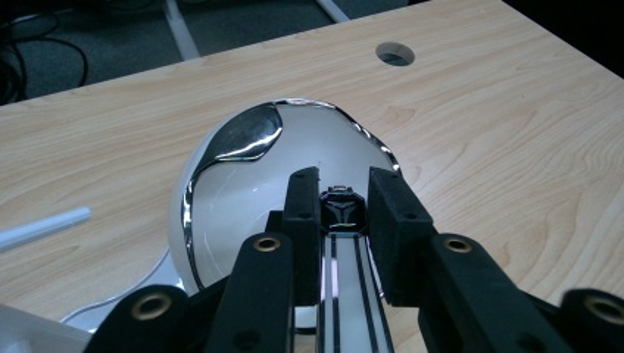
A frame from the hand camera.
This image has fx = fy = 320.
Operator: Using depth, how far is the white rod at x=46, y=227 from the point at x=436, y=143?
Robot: Roughly 30.6cm
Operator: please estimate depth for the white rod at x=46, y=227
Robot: Roughly 12.1cm
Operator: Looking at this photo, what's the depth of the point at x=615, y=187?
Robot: Roughly 30.8cm
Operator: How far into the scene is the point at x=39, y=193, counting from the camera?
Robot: Roughly 25.5cm
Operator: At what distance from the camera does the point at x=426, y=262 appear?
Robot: Roughly 7.5cm
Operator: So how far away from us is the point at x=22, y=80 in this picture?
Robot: Roughly 120.2cm
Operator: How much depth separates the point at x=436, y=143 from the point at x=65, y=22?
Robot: Roughly 108.7cm
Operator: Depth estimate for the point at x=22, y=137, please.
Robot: Roughly 28.3cm
